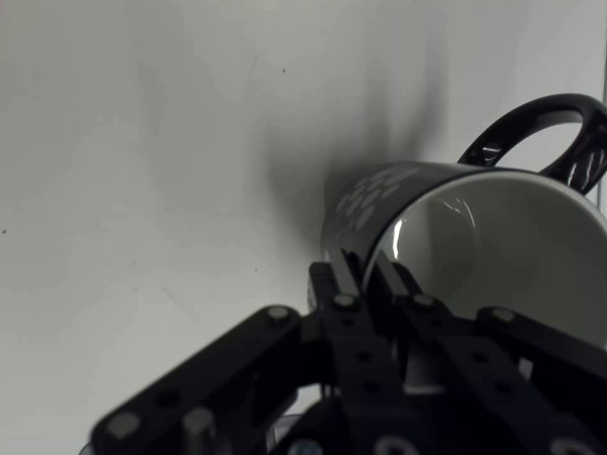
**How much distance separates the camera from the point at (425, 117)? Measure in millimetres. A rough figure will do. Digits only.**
261

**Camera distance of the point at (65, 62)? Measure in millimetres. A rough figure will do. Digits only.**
231

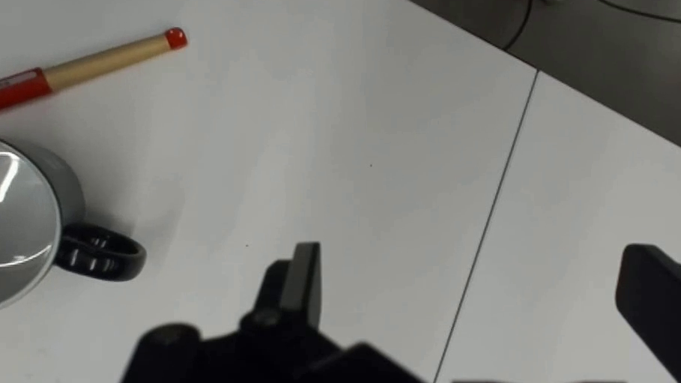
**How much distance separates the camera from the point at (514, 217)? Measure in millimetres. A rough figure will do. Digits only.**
441

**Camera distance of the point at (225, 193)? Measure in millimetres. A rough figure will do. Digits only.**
372

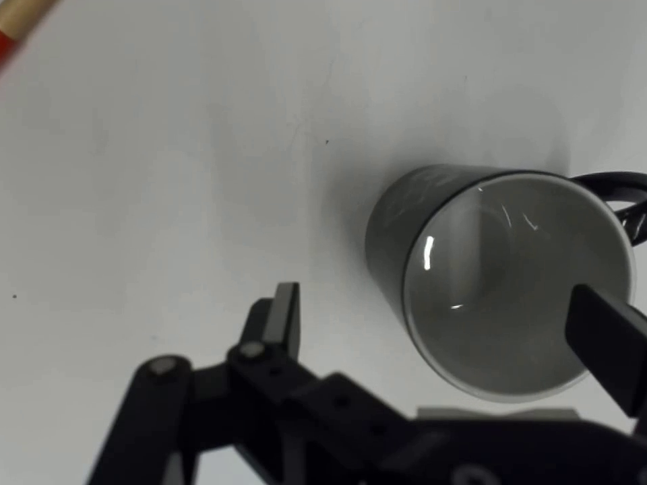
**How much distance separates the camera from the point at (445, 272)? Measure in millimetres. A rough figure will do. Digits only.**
259

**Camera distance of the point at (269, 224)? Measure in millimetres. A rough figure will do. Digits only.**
255

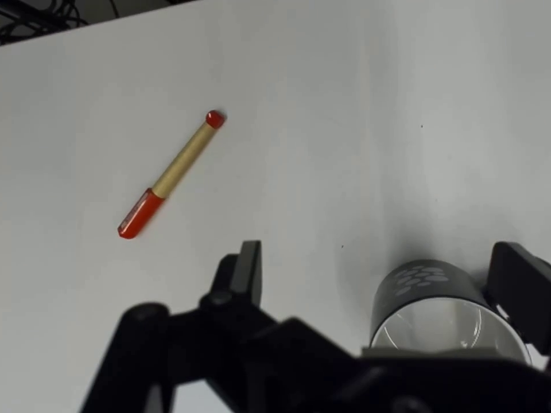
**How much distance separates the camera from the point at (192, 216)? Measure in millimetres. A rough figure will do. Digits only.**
357

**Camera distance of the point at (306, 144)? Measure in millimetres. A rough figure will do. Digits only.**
325

